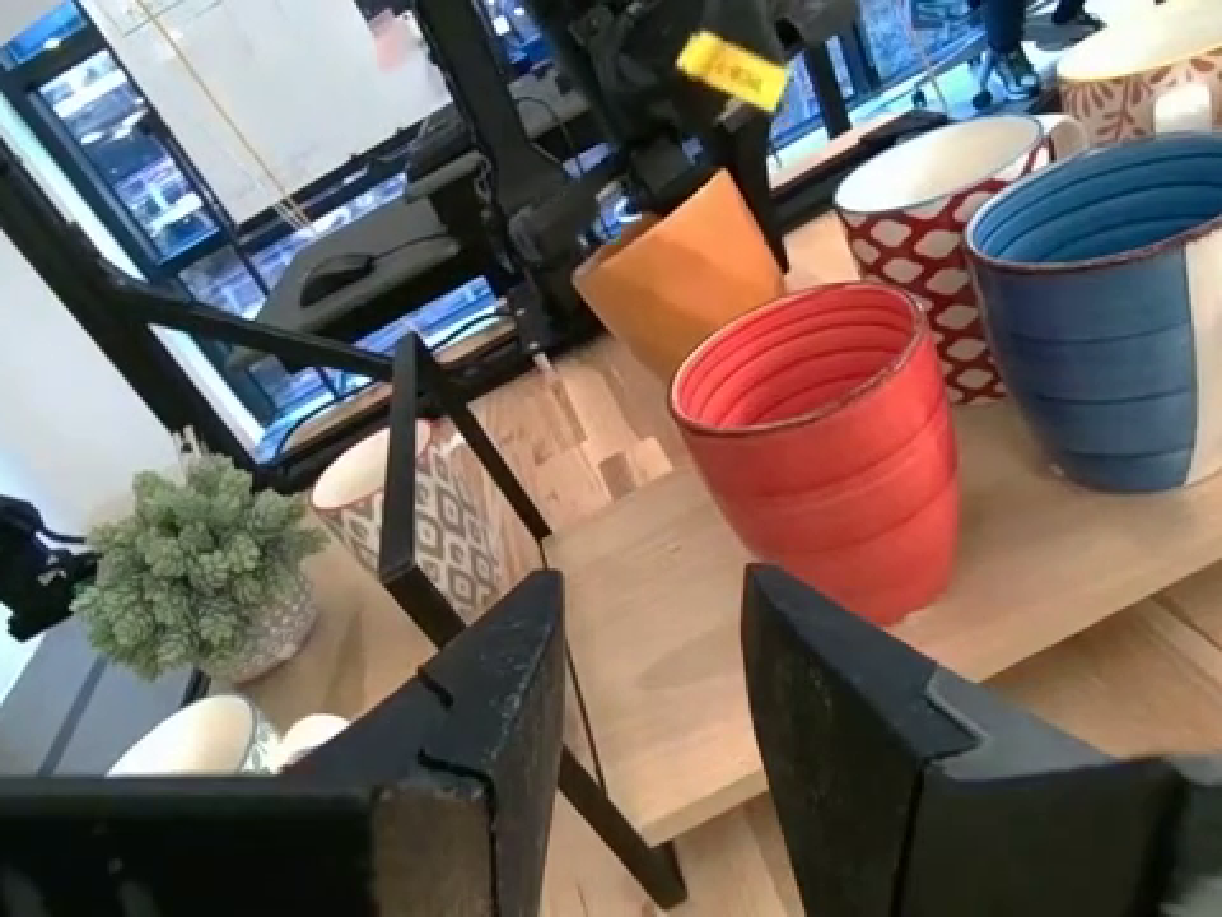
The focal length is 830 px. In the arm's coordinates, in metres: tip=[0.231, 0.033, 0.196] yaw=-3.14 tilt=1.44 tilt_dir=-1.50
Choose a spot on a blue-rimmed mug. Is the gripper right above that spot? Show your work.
Blue-rimmed mug: at (1139, 278)
Going straight down, the gripper lands: below the image
Offset right in the image ≈ 0.136 m
Offset up in the image ≈ 0.146 m
Image right, in the arm's axes = (cos(yaw), sin(yaw)) = (cos(-3.14), sin(-3.14)) = (-1.000, -0.002)
Image up, in the arm's axes = (-sin(yaw), cos(yaw)) = (0.002, -1.000)
Move = offset right × image right + offset up × image up = 0.136 × (-1.000, -0.002) + 0.146 × (0.002, -1.000) = (-0.136, -0.146) m
Goal = tip + move = (0.231, 0.033) + (-0.136, -0.146) = (0.095, -0.113) m
Length of the move = √((-0.136)² + (-0.146)²) = 0.200 m
Lined up (within 0.02 m)? 0.200 ≥ 0.02, so no
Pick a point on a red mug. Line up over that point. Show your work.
Red mug: at (790, 469)
Going straight down, the gripper lands: below the image
Offset right in the image ≈ 0.024 m
Offset up in the image ≈ 0.134 m
Image right, in the arm's axes = (cos(yaw), sin(yaw)) = (cos(-3.14), sin(-3.14)) = (-1.000, -0.002)
Image up, in the arm's axes = (-sin(yaw), cos(yaw)) = (0.002, -1.000)
Move = offset right × image right + offset up × image up = 0.024 × (-1.000, -0.002) + 0.134 × (0.002, -1.000) = (-0.024, -0.134) m
Goal = tip + move = (0.231, 0.033) + (-0.024, -0.134) = (0.207, -0.101) m
Length of the move = √((-0.024)² + (-0.134)²) = 0.136 m
Lined up already (within 0.02 m)? 0.136 ≥ 0.02, so no
